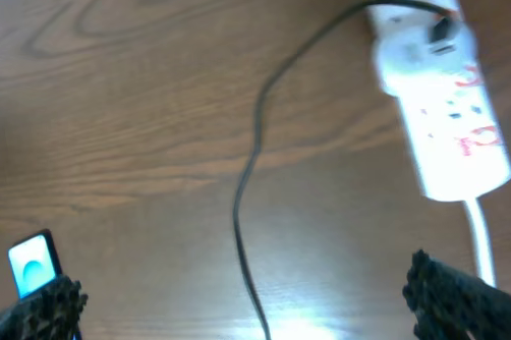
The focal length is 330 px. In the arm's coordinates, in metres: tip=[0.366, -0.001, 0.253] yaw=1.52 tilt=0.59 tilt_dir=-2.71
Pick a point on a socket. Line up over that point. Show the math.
Socket: pixel (441, 111)
Spot straight below the gripper: (304, 224)
Offset right in the picture ≈ 0.122 m
Offset up in the picture ≈ 0.102 m
Picture right, in the arm's axes = (cos(yaw), sin(yaw)) = (cos(1.52), sin(1.52)) = (0.051, 0.999)
Picture up, in the arm's axes = (-sin(yaw), cos(yaw)) = (-0.999, 0.051)
Move = offset right * picture right + offset up * picture up = 0.122 * (0.051, 0.999) + 0.102 * (-0.999, 0.051) = (-0.096, 0.127) m
New position = tip + move = (0.366, -0.001) + (-0.096, 0.127) = (0.270, 0.126) m
Length of the move = sqrt((-0.096)^2 + 0.127^2) = 0.159 m
Lined up before the move (within 0.02 m)? 0.159 >= 0.02, so no
